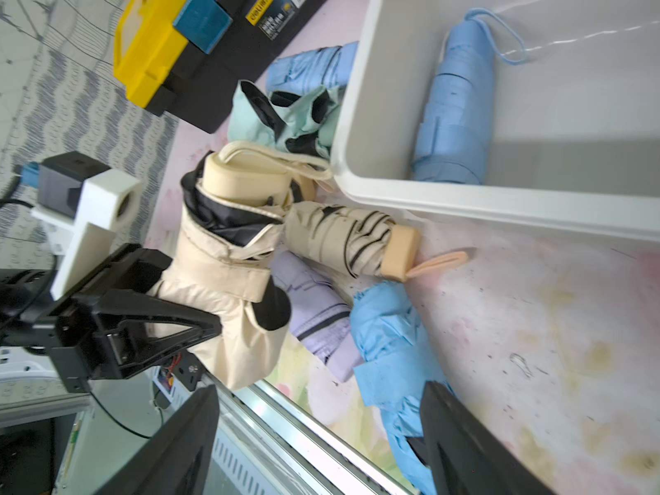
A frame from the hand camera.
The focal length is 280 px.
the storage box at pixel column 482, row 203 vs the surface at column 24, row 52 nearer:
storage box at pixel column 482, row 203
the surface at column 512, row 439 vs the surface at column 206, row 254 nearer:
surface at column 206, row 254
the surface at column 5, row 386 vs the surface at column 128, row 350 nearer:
surface at column 128, row 350
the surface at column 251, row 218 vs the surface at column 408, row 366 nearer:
surface at column 251, row 218
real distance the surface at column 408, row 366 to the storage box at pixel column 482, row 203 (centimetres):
14
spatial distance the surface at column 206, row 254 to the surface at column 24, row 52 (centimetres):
67
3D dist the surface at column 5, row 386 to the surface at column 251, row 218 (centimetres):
79
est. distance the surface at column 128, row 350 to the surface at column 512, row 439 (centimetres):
30
